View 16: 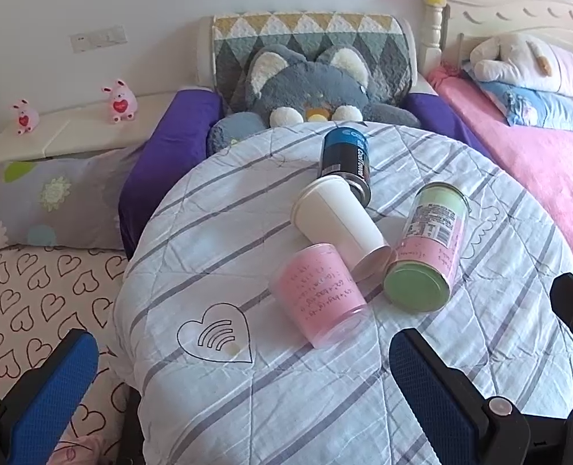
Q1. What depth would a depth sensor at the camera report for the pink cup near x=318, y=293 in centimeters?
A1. Its depth is about 27.3 cm.

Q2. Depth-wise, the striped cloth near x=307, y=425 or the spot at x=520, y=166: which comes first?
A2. The closer one is the striped cloth near x=307, y=425.

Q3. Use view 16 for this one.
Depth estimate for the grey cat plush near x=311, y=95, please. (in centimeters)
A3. Close to 97.5 cm.

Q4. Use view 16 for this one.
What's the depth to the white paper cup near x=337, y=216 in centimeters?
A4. Approximately 33.2 cm.

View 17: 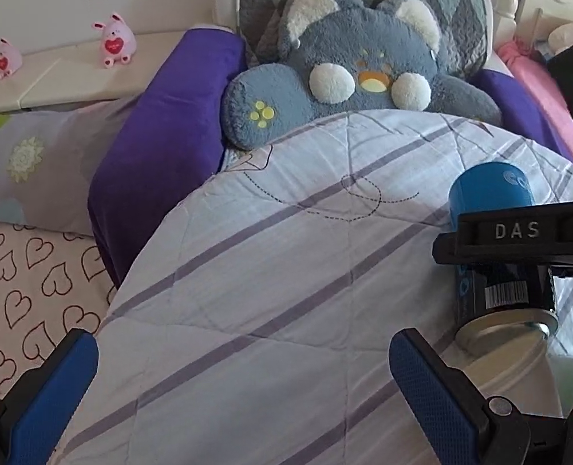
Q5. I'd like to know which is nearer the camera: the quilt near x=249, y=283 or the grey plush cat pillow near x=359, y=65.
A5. It's the quilt.

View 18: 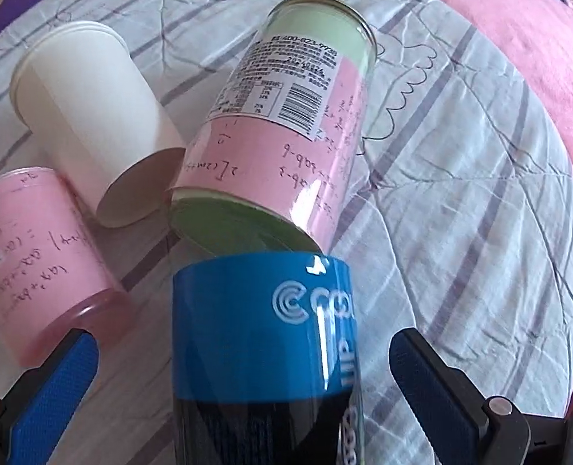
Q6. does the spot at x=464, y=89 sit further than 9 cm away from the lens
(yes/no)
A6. yes

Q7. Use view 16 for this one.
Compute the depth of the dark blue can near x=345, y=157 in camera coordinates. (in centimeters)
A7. 39.9 cm or so.

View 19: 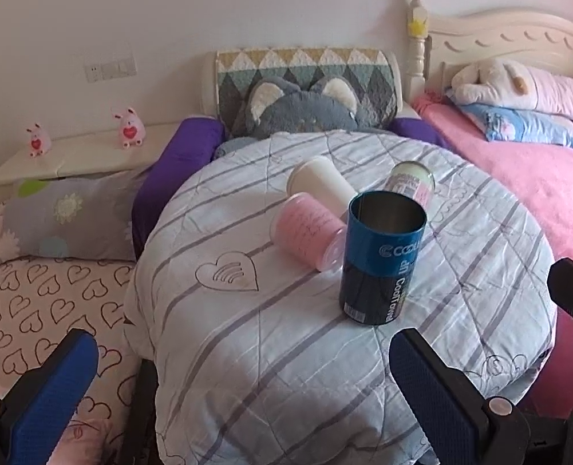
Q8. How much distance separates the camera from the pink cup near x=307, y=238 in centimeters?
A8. Looks like 35.4 cm.

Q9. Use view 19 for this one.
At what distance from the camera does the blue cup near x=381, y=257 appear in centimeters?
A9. I'd say 26.9 cm.

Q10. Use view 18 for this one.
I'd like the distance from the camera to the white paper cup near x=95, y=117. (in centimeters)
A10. Estimated at 12.5 cm.

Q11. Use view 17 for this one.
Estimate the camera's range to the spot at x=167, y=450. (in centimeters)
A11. Approximately 14.3 cm.

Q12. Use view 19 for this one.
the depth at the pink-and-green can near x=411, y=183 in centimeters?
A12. Depth: 40.5 cm.

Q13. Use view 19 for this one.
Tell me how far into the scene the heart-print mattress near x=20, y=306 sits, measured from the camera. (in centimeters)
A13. The depth is 84.9 cm.

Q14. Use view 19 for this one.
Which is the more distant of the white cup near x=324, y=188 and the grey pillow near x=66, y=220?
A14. The grey pillow sits farther back.

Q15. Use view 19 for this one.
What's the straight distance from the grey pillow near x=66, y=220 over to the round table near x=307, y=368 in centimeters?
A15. The distance is about 105.2 cm.

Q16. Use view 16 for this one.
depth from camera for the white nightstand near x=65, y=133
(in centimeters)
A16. Somewhere near 115.7 cm.

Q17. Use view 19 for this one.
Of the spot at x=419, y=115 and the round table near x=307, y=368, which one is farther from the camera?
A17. The more distant is the spot at x=419, y=115.

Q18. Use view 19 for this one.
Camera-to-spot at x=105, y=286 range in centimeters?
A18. About 93.3 cm from the camera.

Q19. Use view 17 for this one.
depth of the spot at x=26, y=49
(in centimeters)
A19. Its depth is about 98.8 cm.

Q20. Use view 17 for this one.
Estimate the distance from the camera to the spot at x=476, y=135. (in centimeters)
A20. 31.1 cm, roughly.

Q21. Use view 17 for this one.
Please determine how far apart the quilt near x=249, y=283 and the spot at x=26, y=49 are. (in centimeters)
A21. 149.1 cm or so.

